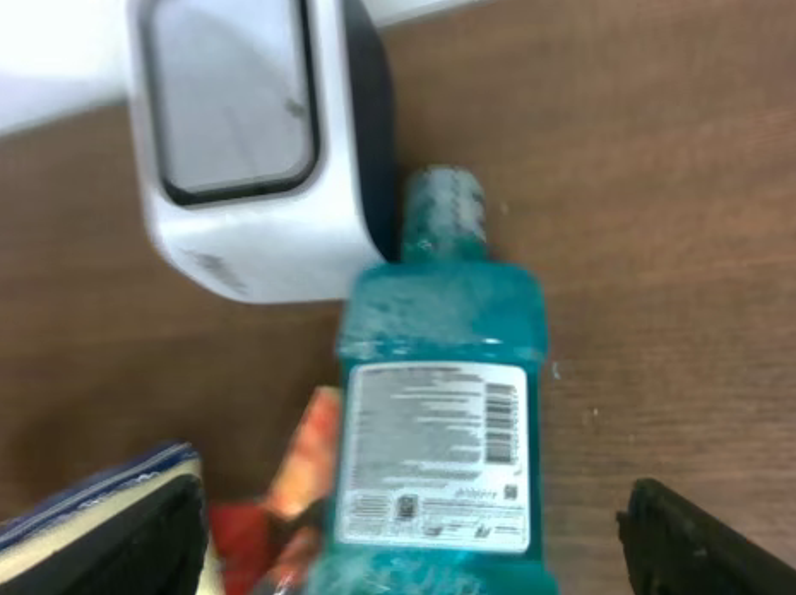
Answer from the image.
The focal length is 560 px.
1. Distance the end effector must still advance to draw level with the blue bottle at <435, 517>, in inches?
1.9 in
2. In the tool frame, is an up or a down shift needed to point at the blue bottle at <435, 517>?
down
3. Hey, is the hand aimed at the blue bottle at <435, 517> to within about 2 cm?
no
